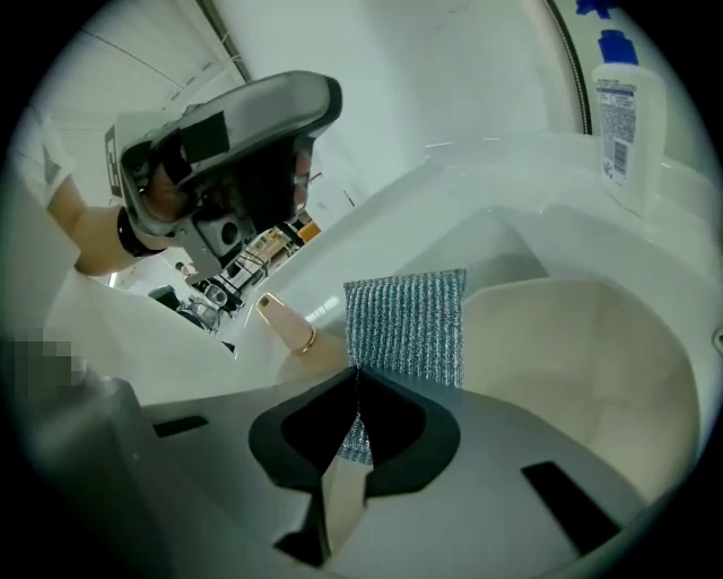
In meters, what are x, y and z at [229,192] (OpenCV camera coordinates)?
(-0.101, -0.072, 0.102)

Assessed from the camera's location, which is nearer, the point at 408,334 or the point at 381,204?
the point at 408,334

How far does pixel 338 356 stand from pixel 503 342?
147 mm

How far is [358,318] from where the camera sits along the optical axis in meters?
0.12

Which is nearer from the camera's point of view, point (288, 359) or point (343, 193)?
point (288, 359)

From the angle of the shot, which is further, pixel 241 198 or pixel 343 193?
pixel 343 193

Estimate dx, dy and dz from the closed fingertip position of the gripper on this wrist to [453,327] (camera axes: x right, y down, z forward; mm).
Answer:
(67, -26, -4)

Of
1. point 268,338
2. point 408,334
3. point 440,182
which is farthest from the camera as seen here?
point 440,182

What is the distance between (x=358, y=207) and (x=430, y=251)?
0.627ft

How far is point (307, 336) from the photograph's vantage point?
0.497 feet

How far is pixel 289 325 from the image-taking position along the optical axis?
0.17 metres

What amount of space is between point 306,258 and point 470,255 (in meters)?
0.27

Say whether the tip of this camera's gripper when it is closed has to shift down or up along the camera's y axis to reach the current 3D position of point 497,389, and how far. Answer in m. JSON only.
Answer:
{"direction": "down", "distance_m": 0.042}

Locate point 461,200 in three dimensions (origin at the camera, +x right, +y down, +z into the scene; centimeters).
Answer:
(13.9, -12.0, 20.5)

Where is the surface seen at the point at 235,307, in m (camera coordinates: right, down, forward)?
(-2.633, 0.430, 3.072)

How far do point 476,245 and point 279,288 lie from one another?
0.32m

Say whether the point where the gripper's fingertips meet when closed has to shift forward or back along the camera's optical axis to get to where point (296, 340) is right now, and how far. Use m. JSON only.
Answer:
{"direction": "forward", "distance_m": 0.047}

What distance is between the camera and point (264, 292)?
0.31 metres

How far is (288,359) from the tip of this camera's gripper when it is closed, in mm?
104

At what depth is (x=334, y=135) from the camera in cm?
70.8

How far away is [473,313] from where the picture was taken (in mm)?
127

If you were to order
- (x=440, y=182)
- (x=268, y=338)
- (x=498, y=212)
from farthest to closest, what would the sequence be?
1. (x=440, y=182)
2. (x=268, y=338)
3. (x=498, y=212)

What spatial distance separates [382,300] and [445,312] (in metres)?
0.04

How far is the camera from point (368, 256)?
0.778 feet

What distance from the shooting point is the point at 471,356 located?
127 mm

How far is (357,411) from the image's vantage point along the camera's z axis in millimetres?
99

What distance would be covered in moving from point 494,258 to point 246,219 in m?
0.25
